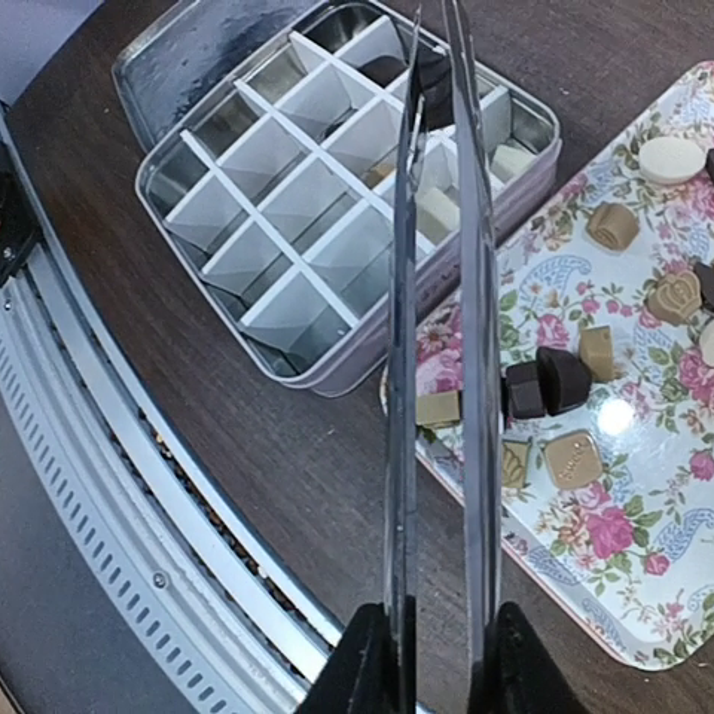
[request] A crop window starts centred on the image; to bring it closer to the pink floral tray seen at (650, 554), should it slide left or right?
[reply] Right.
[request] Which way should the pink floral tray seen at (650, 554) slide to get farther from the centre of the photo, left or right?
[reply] Right.
